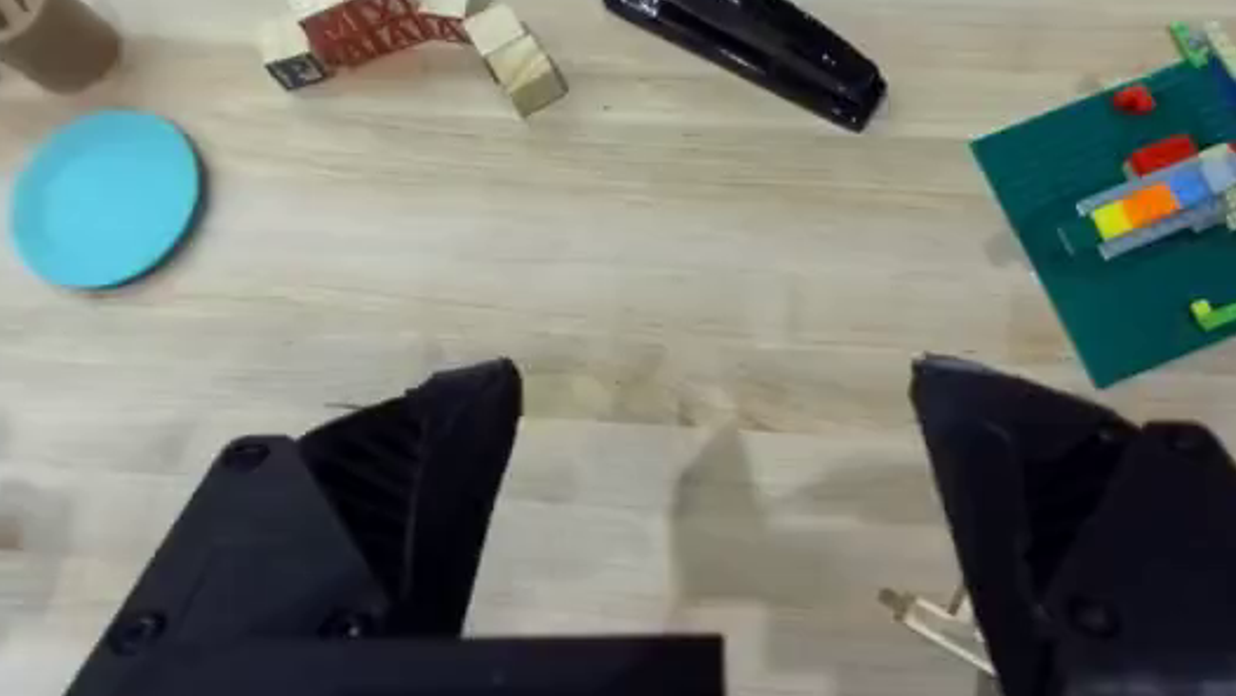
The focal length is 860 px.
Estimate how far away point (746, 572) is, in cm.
45.2
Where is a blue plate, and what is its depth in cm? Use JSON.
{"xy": [106, 182], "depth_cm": 52.4}
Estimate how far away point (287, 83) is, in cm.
53.3
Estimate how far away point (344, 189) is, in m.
0.521
